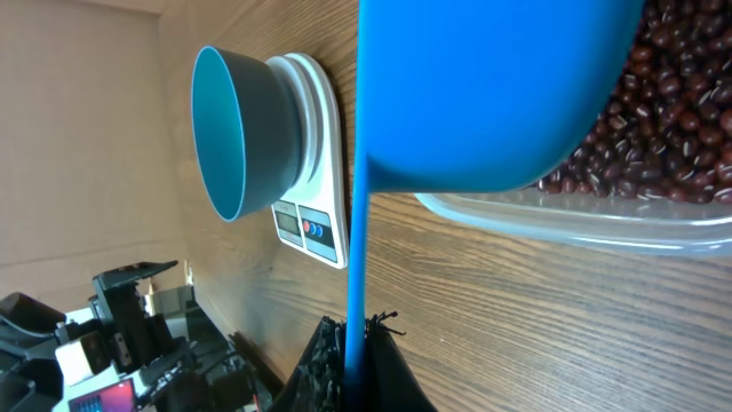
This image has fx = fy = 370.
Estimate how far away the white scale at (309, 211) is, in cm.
39.4
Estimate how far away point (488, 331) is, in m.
0.26
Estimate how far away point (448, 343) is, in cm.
29.3
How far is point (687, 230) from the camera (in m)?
0.12
